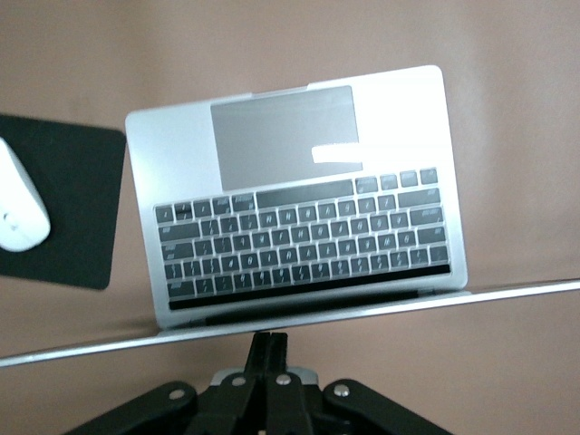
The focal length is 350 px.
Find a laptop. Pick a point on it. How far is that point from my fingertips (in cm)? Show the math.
Where the fingertips would meet: pixel (270, 354), depth ≈ 16.4 cm
Laptop: pixel (291, 201), depth ≈ 33.4 cm
Forward = object depth - fingertip depth = 33.4 - 16.4 = 17.0 cm
Right of the fingertips ≈ 0.9 cm
Down from the fingertips ≈ -8.1 cm
Distance = sqrt(forward^2 + right^2 + down^2) = sqrt(17.0^2 + 0.9^2 + (-8.1)^2) = 18.9 cm
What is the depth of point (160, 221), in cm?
33.9
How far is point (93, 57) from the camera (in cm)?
34.2
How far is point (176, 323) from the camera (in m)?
0.343
